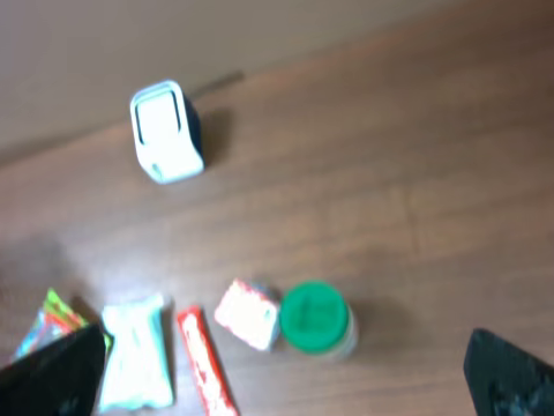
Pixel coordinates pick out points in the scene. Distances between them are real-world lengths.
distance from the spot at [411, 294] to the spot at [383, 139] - 0.216 metres
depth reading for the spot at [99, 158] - 0.687 metres
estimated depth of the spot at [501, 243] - 0.403 metres
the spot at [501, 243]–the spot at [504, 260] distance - 0.020 metres
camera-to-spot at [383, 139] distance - 0.512 metres
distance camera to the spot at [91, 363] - 0.090 metres
